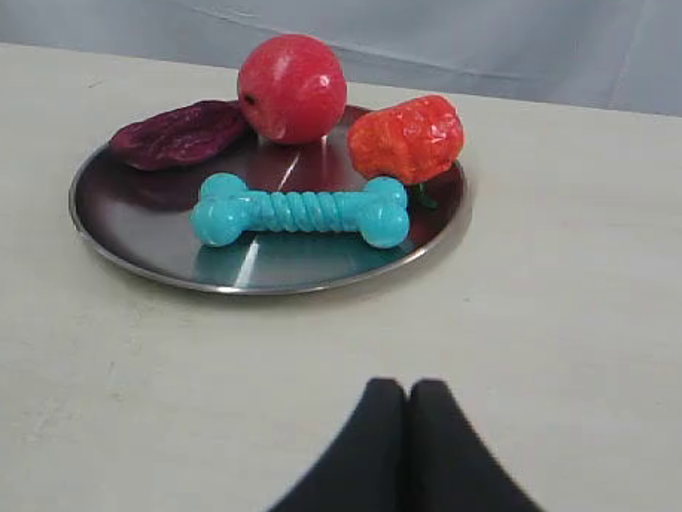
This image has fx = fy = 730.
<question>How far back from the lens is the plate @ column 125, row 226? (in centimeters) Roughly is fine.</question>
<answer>48</answer>
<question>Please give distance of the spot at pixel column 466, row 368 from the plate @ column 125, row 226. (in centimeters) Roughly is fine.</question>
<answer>24</answer>
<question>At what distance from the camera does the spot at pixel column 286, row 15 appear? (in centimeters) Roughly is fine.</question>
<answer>104</answer>
